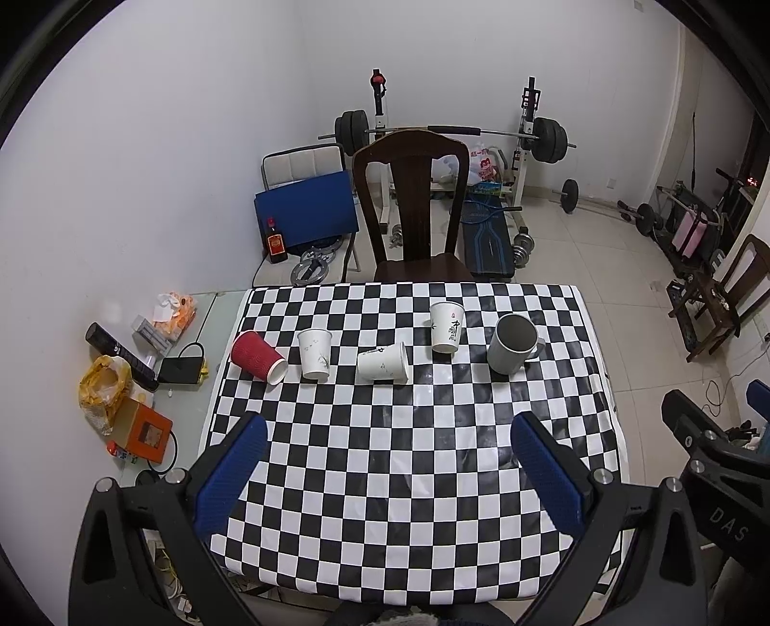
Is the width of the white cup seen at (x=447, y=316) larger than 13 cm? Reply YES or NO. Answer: NO
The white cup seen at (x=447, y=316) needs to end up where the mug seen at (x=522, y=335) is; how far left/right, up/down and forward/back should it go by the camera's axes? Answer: 13.6 cm to the right, 3.6 cm down and 3.7 cm back
